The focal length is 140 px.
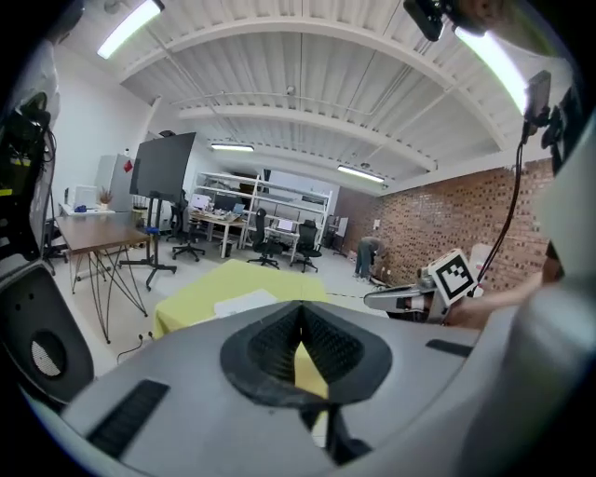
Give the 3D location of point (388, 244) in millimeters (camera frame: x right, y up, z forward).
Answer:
(2304, -232, 3246)

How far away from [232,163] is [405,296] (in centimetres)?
504.9

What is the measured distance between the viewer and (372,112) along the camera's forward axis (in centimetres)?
149.7

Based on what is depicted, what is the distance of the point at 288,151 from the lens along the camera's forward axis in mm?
3402

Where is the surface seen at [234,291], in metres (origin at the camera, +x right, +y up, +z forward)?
(-0.261, -0.225, 0.517)

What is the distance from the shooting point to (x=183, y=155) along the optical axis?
999 mm

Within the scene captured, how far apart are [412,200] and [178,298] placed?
153.81 inches

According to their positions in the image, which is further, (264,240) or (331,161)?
(331,161)

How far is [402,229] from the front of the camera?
9.343 feet

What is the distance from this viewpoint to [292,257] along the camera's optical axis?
10.273 feet

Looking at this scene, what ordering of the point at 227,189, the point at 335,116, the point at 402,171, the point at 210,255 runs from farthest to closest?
the point at 227,189 > the point at 402,171 > the point at 210,255 > the point at 335,116

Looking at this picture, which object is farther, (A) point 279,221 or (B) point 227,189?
(B) point 227,189

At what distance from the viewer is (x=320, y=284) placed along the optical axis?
31.30 inches

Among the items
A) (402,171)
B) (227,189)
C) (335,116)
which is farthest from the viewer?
(227,189)

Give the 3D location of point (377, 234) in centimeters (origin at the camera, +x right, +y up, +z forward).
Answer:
(232.3, 3.6, 383.4)

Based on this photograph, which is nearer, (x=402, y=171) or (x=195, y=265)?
(x=195, y=265)

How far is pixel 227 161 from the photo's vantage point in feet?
12.677

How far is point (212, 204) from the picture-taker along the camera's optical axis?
3.039 meters

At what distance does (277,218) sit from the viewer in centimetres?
329.1

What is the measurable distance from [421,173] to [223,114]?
13.793 feet

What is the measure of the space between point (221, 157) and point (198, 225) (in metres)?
2.302

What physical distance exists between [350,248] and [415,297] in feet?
18.089

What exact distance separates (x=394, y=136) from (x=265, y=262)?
3.127 m
